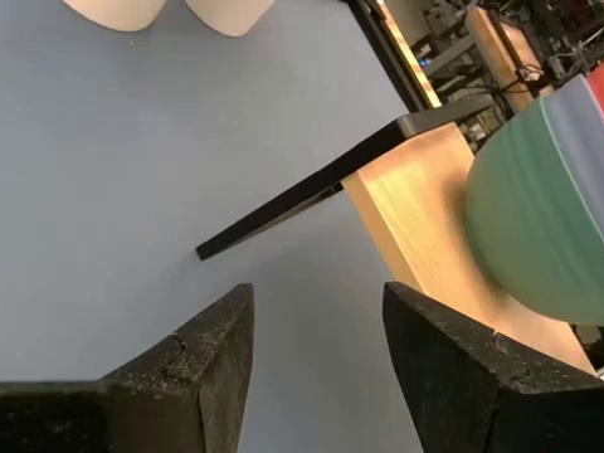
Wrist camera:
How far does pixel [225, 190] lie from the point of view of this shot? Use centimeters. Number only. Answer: 36.1
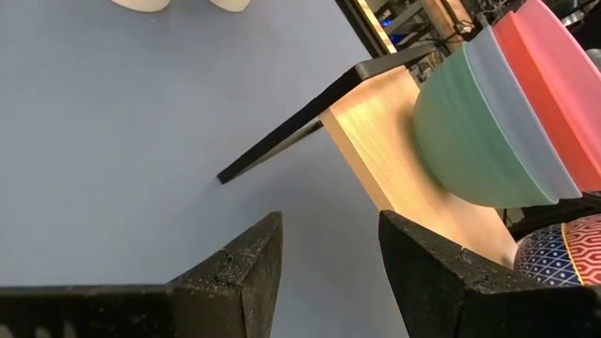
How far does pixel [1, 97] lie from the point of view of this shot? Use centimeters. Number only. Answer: 21.9
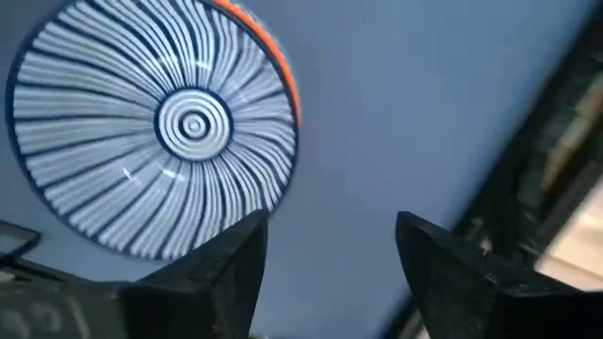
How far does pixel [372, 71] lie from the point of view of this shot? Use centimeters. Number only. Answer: 23.3
